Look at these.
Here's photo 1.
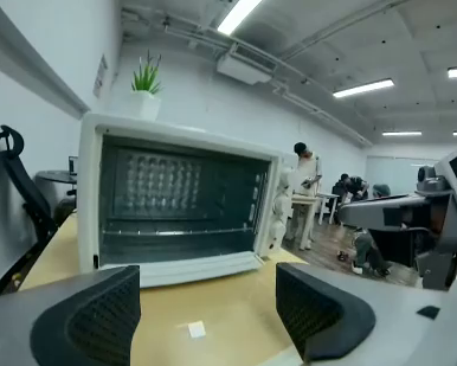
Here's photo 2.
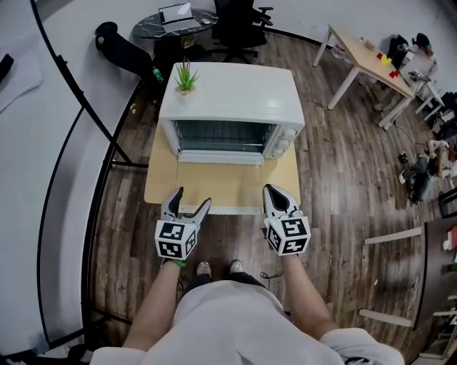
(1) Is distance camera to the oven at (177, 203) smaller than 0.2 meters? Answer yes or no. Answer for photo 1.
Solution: No.
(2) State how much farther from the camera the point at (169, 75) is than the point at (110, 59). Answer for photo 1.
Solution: 0.85 meters more distance.
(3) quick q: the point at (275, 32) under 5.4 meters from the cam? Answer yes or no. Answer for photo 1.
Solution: Yes.
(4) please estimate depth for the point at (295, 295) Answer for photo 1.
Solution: Depth: 0.07 meters.
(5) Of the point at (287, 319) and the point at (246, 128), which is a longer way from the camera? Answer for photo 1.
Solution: The more distant is the point at (246, 128).
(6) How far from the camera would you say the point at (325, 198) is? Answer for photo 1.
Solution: Its depth is about 3.99 meters.
